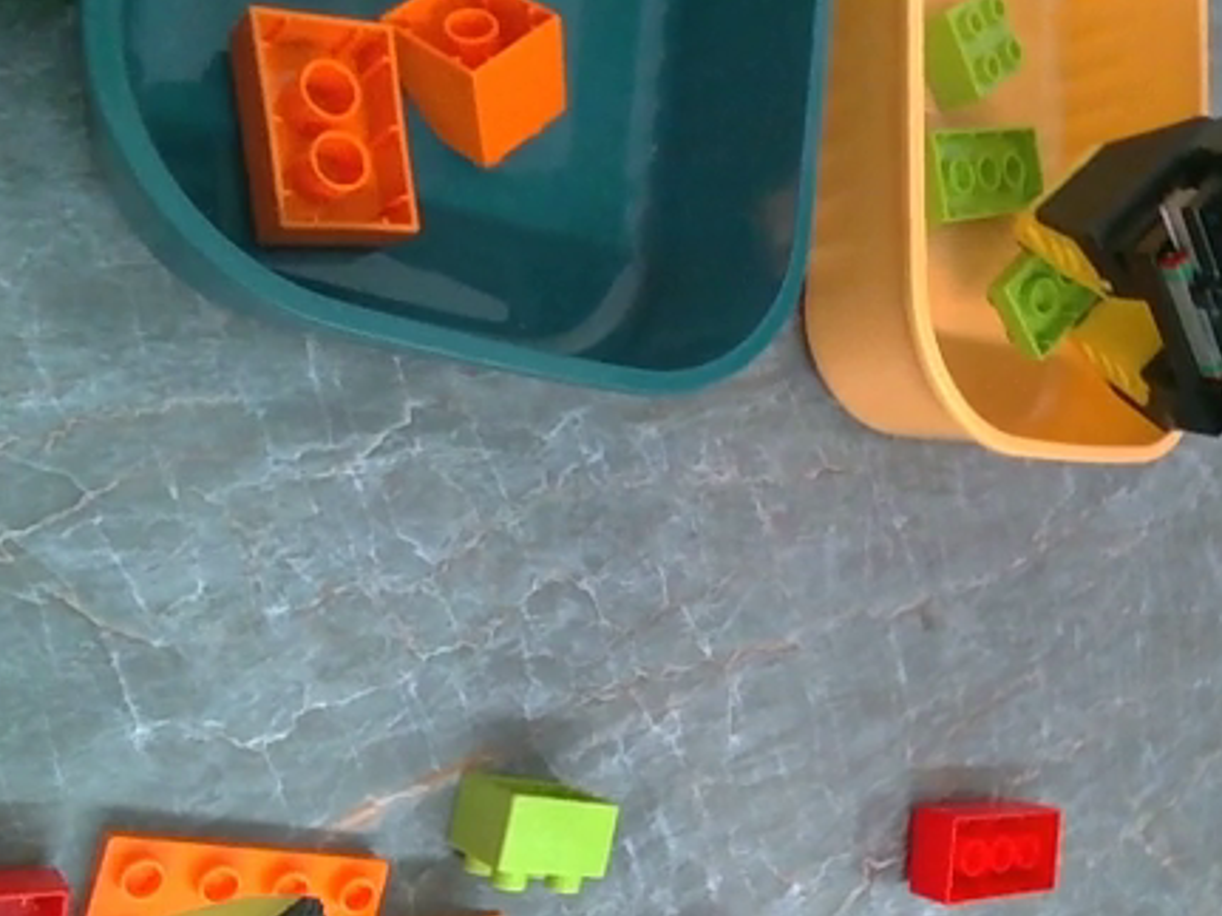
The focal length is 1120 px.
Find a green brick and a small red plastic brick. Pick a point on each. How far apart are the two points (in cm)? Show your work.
Green brick: pixel (979, 168), depth ≈ 41.5 cm
Small red plastic brick: pixel (973, 849), depth ≈ 40.4 cm
Gap across the image ≈ 25.1 cm
Depth gap = 41.5 - 40.4 = 1.1 cm
Straight-line distance = √(gap across the image² + depth gap²) = √(25.1² + 1.1²) = 25.1 cm
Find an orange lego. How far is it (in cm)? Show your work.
Position in the image: (318, 95)
Edge pixels: (307, 14), (339, 241)
Apparent size = √((339 - 307)² + (241 - 14)²) = 229 px
Actual size ≈ 5.0 cm
Depth = focal length × actual size / apparent size = 1120 × 5.0 / 229 = 24.5 cm
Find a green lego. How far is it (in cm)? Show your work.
Position in the image: (973, 52)
Edge pixels: (950, 6), (988, 92)
Apparent size = √((988 - 950)² + (92 - 6)²) = 94 px
Actual size ≈ 3.2 cm
Depth = focal length × actual size / apparent size = 1120 × 3.2 / 94 = 38.1 cm
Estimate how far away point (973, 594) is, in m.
0.435
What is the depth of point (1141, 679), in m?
0.512
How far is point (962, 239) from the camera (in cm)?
42.3
